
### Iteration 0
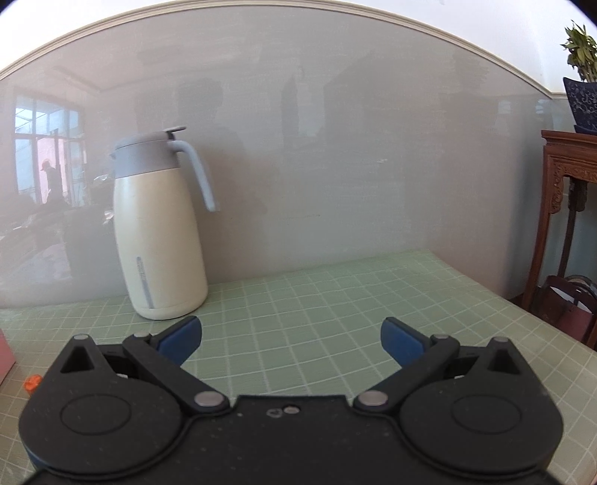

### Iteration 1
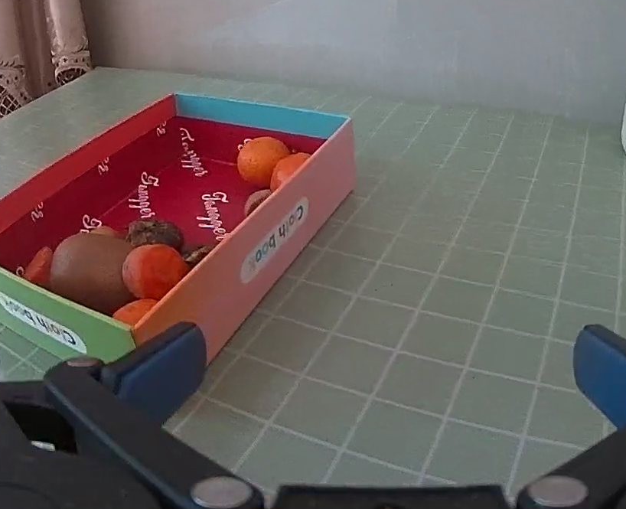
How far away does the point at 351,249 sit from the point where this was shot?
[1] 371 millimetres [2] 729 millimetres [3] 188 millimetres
1
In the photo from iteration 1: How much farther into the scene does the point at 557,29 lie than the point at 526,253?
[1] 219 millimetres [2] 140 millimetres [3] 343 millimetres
2
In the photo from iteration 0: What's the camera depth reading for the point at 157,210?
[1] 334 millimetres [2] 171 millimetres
1
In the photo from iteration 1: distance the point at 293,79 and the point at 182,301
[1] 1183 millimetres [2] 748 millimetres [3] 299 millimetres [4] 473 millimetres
4
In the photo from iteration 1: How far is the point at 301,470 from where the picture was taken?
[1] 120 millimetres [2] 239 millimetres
2
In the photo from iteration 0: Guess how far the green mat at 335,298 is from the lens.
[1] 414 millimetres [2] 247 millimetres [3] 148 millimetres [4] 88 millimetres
1
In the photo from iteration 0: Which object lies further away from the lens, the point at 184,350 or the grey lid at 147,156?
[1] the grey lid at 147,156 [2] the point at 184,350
1
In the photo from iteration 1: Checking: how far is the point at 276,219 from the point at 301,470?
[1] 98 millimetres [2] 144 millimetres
2
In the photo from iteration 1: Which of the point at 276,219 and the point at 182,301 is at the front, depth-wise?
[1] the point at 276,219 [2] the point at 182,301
2
